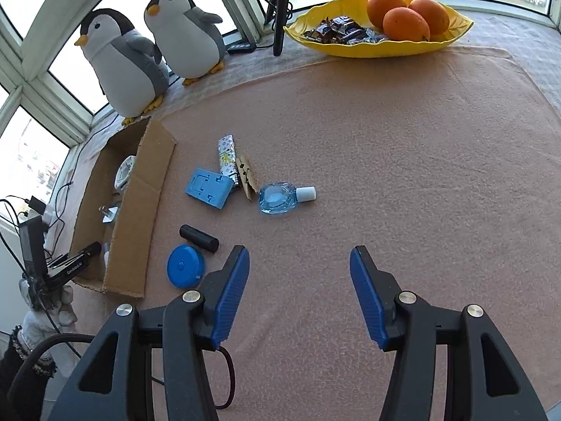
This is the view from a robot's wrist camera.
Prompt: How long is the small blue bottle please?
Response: about 5.6 cm

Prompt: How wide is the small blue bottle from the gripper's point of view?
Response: about 2.8 cm

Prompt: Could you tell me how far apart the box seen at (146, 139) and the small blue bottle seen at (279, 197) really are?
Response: about 21.4 cm

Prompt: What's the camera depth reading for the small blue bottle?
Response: about 23.0 cm

